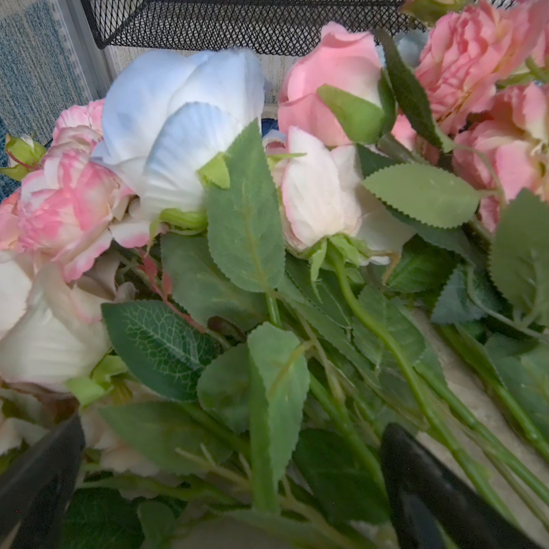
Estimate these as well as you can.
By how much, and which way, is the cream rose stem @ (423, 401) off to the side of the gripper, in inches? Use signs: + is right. 2.9
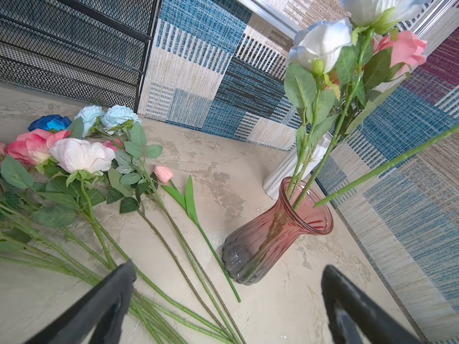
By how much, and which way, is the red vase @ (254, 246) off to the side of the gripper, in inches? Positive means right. 1.8
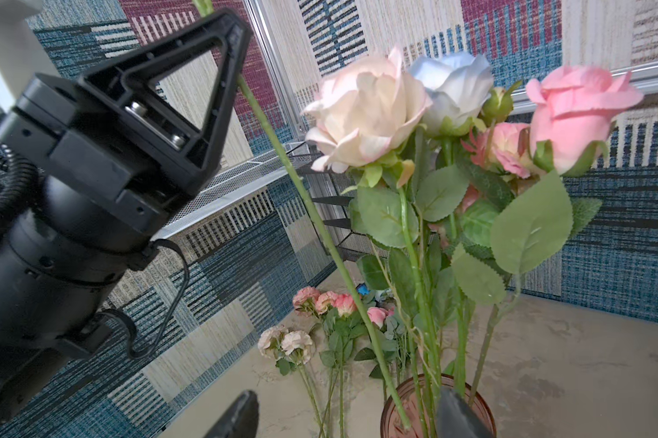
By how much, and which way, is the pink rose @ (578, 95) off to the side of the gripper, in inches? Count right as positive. 4.9
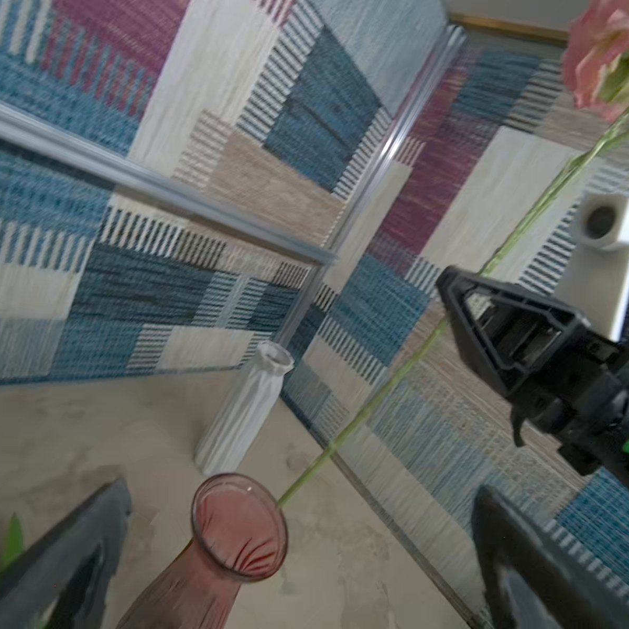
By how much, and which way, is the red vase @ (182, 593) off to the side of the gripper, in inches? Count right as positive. -4.3
